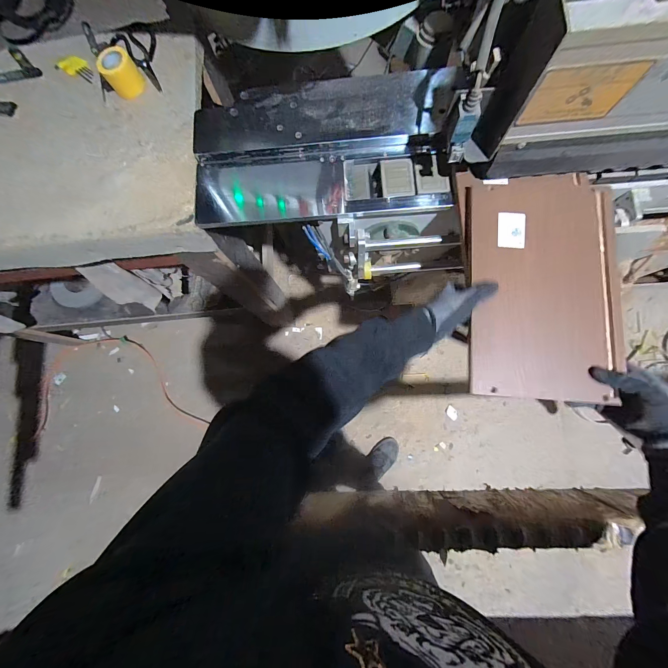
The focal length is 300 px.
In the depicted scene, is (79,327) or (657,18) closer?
(657,18)

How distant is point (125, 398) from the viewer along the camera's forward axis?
147.1 centimetres

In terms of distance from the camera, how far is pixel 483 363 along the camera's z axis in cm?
45.5

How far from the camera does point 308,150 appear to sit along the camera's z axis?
1.858 ft

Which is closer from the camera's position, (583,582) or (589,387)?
(589,387)

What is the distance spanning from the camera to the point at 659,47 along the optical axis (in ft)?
1.023

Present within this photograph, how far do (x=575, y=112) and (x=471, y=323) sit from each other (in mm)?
293

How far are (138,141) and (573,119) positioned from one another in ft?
2.446

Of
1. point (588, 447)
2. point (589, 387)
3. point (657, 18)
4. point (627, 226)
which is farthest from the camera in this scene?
point (588, 447)

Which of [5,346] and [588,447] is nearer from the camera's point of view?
[588,447]

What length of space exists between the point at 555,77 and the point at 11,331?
1668 millimetres

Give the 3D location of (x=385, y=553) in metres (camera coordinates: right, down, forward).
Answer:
(0.079, 0.335, 0.454)

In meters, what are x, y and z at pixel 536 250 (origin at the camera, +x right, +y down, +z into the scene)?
(0.321, -0.132, 0.473)

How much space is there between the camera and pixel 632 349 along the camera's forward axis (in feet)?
4.502

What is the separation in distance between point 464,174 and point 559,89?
0.559ft

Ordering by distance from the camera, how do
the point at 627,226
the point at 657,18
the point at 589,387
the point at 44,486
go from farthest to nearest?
the point at 44,486 → the point at 627,226 → the point at 589,387 → the point at 657,18

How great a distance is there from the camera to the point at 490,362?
0.454 metres

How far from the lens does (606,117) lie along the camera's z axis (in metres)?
0.391

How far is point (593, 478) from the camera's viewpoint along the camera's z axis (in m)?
1.162

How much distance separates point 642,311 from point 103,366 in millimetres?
2548

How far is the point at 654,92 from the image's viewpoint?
14.15 inches

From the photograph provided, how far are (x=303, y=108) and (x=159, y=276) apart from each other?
638 millimetres

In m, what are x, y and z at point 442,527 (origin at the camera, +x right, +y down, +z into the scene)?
(0.173, 0.307, 0.473)
